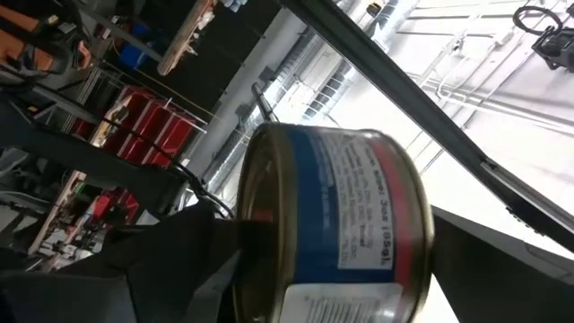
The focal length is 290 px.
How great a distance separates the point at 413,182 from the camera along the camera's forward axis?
97 mm

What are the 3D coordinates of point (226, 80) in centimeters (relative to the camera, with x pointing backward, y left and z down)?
(-435.4, 93.6, -123.9)

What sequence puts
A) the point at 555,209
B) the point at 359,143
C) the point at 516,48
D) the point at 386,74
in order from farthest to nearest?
1. the point at 516,48
2. the point at 555,209
3. the point at 386,74
4. the point at 359,143

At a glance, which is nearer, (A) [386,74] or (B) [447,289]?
(B) [447,289]

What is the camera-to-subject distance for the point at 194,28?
2.287 m

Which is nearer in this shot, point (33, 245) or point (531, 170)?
point (531, 170)

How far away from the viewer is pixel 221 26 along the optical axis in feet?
12.908

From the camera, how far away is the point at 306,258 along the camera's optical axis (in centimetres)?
8.3

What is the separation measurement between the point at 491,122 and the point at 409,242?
2722mm

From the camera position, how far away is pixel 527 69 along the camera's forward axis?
222.3 centimetres

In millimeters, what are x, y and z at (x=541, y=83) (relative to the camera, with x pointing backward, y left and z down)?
(-2096, -1835, -576)

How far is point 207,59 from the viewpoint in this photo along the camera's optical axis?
13.389ft

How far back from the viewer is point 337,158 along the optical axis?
0.097 m

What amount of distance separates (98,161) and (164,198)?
0.370ft

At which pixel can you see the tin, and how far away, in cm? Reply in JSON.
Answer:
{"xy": [336, 223], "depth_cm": 8.6}

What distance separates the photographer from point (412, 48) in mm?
3445

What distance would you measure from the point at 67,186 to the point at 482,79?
3.963 meters

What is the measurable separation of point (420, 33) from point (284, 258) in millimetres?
3991
